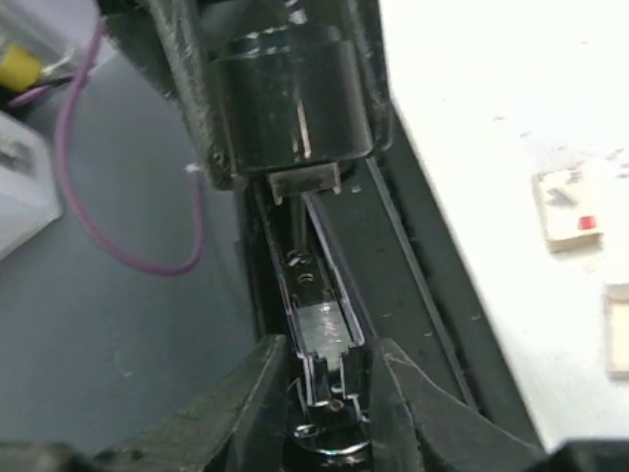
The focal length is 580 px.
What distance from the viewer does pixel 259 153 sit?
4.17 inches

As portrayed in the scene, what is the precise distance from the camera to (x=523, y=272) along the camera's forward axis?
0.369 meters

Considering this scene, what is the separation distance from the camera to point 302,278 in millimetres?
155

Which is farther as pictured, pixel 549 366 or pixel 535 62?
pixel 535 62

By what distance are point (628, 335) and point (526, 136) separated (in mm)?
156

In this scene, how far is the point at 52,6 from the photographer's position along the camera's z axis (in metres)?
0.707

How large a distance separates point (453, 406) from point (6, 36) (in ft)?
2.519

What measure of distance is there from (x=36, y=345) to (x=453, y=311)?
43.3cm

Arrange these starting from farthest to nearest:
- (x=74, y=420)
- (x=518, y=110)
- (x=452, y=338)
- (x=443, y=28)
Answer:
(x=74, y=420) → (x=443, y=28) → (x=518, y=110) → (x=452, y=338)

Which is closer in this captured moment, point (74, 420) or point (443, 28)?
point (443, 28)

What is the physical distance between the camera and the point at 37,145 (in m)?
0.697

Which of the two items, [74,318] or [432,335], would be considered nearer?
[432,335]

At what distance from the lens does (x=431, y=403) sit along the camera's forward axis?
0.095 metres

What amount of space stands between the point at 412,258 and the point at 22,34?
556 mm

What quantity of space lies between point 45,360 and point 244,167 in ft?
1.801

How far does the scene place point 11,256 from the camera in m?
0.678

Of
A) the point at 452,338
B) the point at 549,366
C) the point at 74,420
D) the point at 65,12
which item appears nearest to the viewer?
the point at 549,366

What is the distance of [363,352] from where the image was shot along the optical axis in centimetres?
14.4

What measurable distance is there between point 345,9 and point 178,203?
472 mm

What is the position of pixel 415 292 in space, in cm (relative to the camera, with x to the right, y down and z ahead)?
(7.1, 4.0, 40.5)

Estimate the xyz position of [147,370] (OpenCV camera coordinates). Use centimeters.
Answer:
(-14.4, 11.7, 50.4)

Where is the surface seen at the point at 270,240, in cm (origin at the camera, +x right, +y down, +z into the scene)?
(-1.2, 0.1, 15.6)

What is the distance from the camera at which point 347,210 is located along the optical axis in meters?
0.462
